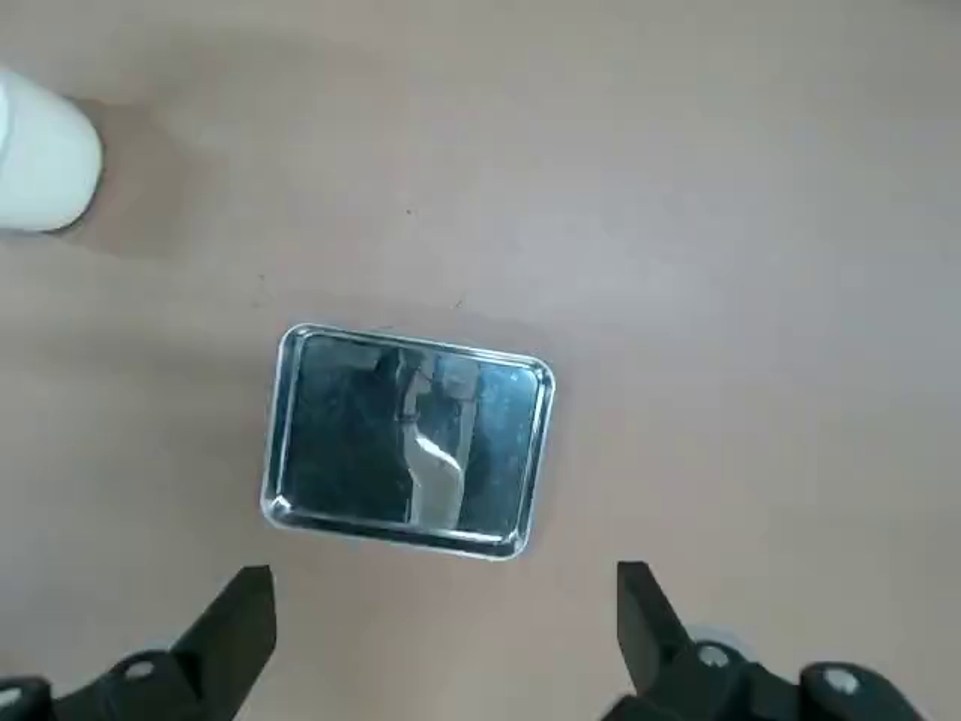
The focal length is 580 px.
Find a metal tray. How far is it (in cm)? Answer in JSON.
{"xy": [406, 439], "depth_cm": 57.5}
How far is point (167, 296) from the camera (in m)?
0.565
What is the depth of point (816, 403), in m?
0.583
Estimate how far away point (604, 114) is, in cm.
55.4
